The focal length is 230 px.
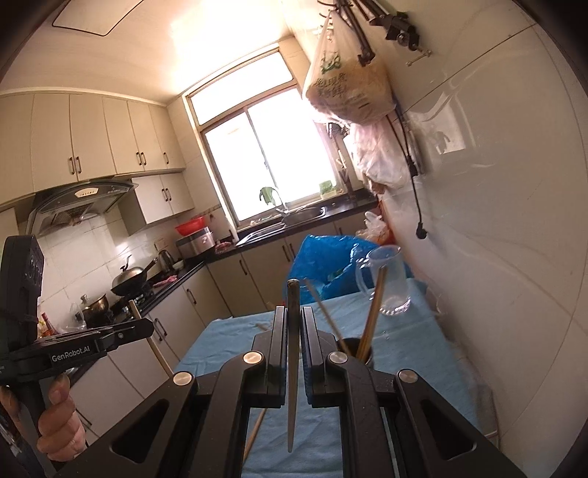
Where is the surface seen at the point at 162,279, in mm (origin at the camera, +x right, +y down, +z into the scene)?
(-1043, 198, 1636)

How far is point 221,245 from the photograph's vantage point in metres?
2.028

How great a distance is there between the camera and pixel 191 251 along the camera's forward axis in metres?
1.741

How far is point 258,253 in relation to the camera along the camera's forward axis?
5.524 feet

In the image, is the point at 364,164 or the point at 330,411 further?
the point at 364,164

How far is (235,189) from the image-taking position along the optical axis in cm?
222.5

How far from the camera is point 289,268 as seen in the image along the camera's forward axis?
1.677m

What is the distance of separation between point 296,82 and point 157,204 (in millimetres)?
1729

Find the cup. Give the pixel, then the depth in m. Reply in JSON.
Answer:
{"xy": [351, 343], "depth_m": 0.333}

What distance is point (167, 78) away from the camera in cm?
142.9

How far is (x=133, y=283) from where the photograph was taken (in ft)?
4.105

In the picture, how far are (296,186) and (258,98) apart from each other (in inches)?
39.48

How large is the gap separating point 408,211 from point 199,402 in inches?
35.24

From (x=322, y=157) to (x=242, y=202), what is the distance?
0.926 metres

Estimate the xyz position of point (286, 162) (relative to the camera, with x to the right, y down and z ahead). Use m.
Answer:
(-0.036, -0.882, 2.023)

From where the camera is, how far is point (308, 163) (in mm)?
1981

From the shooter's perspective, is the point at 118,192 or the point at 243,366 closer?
the point at 243,366

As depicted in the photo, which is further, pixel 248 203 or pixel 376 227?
pixel 248 203
